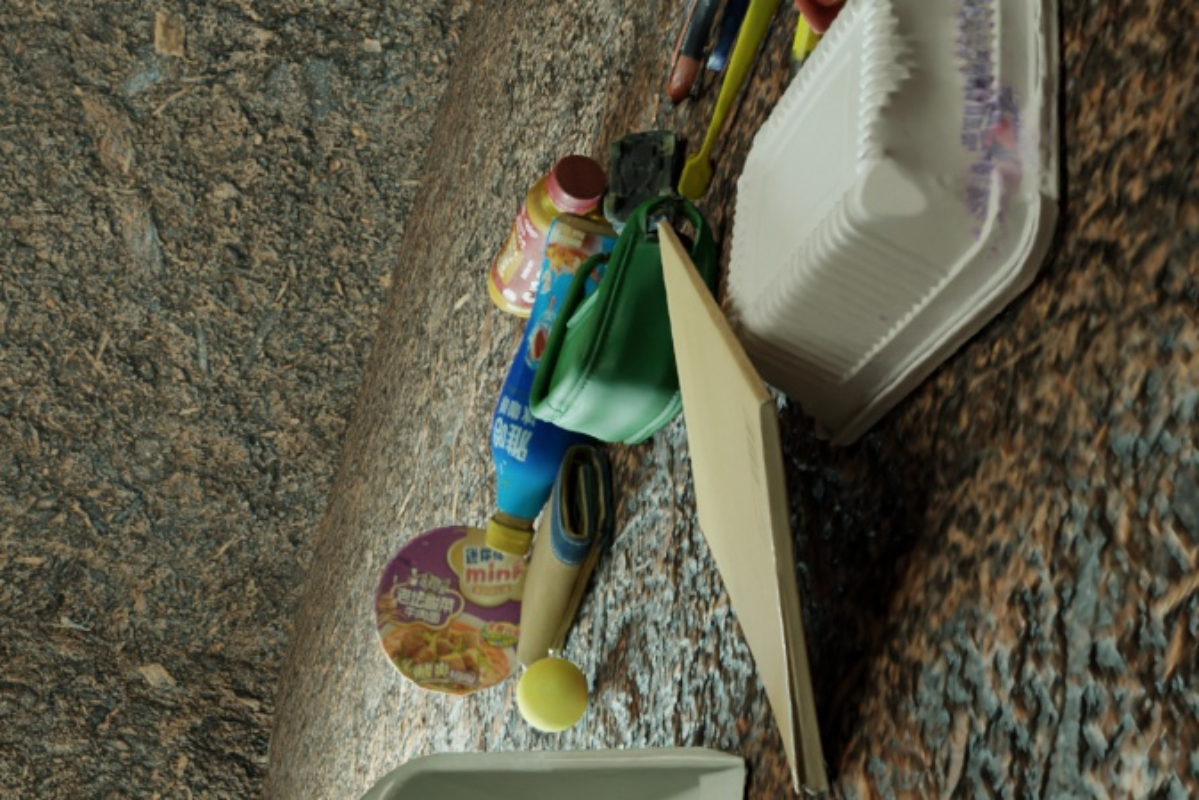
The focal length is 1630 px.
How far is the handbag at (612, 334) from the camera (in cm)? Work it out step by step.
Edges: (671, 193), (593, 438)
True span ≈ 14.1 cm
Span in pixels = sqrt((671 - 593)^2 + (438 - 193)^2) = 257 px
Distance from the camera = focal length * true span / span in pixels = 1630 * 14.1 / 257 = 89.4 cm
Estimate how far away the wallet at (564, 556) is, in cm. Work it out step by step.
Edges: (605, 450), (521, 663)
True span ≈ 14.0 cm
Span in pixels = sqrt((605 - 521)^2 + (663 - 450)^2) = 229 px
Distance from the camera = focal length * true span / span in pixels = 1630 * 14.0 / 229 = 99.7 cm
